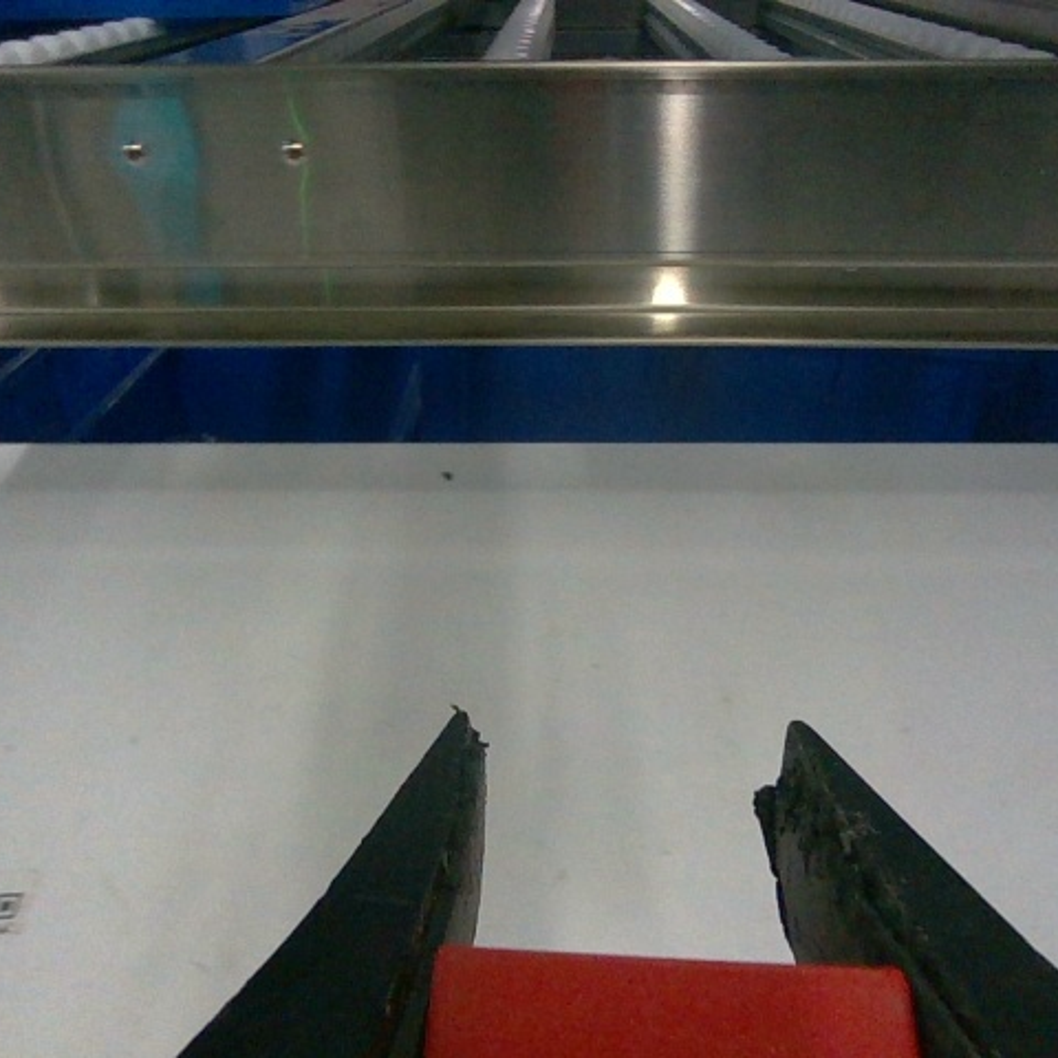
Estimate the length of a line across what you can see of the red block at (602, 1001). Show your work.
Physical span ≈ 3.7 cm
Opposite edges: (433, 1001), (909, 1001)
Span in the image = 909 − 433 = 476 px
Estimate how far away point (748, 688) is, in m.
0.34
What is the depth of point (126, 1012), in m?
0.25
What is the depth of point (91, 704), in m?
0.33
